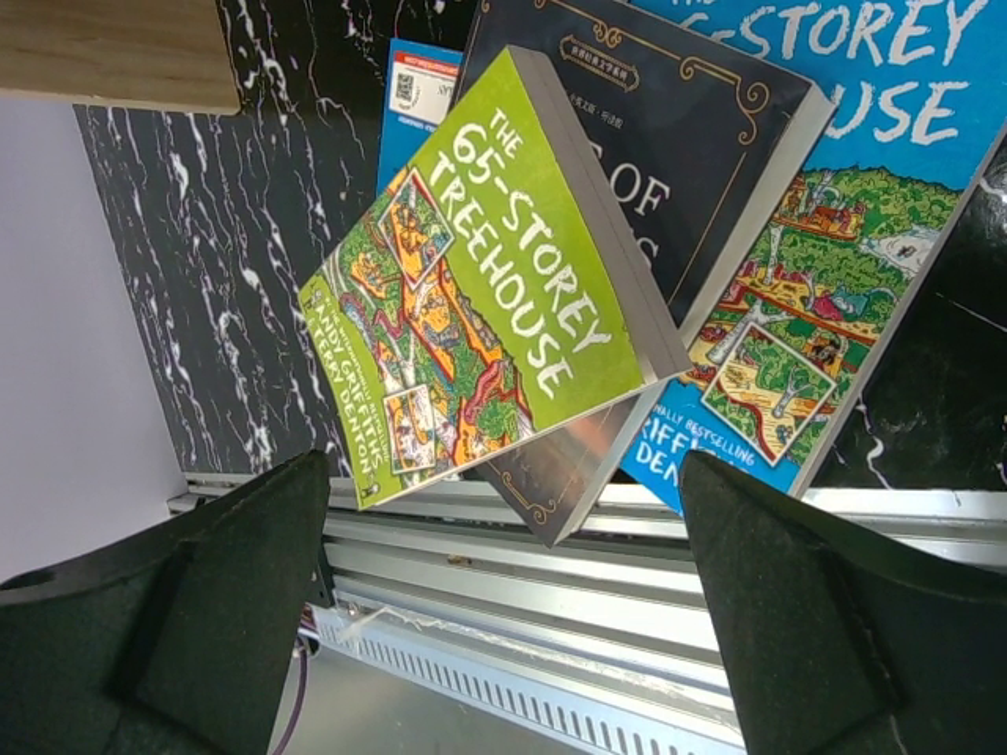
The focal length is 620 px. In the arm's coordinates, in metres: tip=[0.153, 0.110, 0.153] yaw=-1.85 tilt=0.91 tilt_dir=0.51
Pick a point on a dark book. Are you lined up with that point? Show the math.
Dark book: pixel (700, 129)
Spot straight below the gripper: (685, 382)
Error right in the picture ≈ 0.000 m
Error up in the picture ≈ 0.083 m
Picture right, in the arm's axes = (cos(yaw), sin(yaw)) = (cos(-1.85), sin(-1.85)) = (-0.276, -0.961)
Picture up, in the arm's axes = (-sin(yaw), cos(yaw)) = (0.961, -0.276)
Move = error right · picture right + error up · picture up = 0.000 · (-0.276, -0.961) + 0.083 · (0.961, -0.276) = (0.080, -0.023) m
Goal = tip + move = (0.153, 0.110) + (0.080, -0.023) = (0.233, 0.087) m
Length of the move = √(0.080² + (-0.023)²) = 0.083 m
Lined up (within 0.02 m)? 0.083 ≥ 0.02, so no
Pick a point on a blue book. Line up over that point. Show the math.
Blue book: pixel (784, 353)
Spot straight below the gripper: (685, 382)
Error right in the picture ≈ 0.023 m
Error up in the picture ≈ 0.010 m
Picture right, in the arm's axes = (cos(yaw), sin(yaw)) = (cos(-1.85), sin(-1.85)) = (-0.276, -0.961)
Picture up, in the arm's axes = (-sin(yaw), cos(yaw)) = (0.961, -0.276)
Move = error right · picture right + error up · picture up = 0.023 · (-0.276, -0.961) + 0.010 · (0.961, -0.276) = (0.003, -0.025) m
Goal = tip + move = (0.153, 0.110) + (0.003, -0.025) = (0.156, 0.085) m
Length of the move = √(0.003² + (-0.025)²) = 0.025 m
Lined up before moving (within 0.02 m)? 0.025 ≥ 0.02, so no
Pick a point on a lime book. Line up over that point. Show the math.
Lime book: pixel (488, 307)
Spot straight below the gripper: (685, 382)
Error right in the picture ≈ -0.076 m
Error up in the picture ≈ 0.022 m
Picture right, in the arm's axes = (cos(yaw), sin(yaw)) = (cos(-1.85), sin(-1.85)) = (-0.276, -0.961)
Picture up, in the arm's axes = (-sin(yaw), cos(yaw)) = (0.961, -0.276)
Move = error right · picture right + error up · picture up = -0.076 · (-0.276, -0.961) + 0.022 · (0.961, -0.276) = (0.042, 0.067) m
Goal = tip + move = (0.153, 0.110) + (0.042, 0.067) = (0.195, 0.177) m
Length of the move = √(0.042² + 0.067²) = 0.079 m
Lined up before moving (within 0.02 m)? 0.079 ≥ 0.02, so no
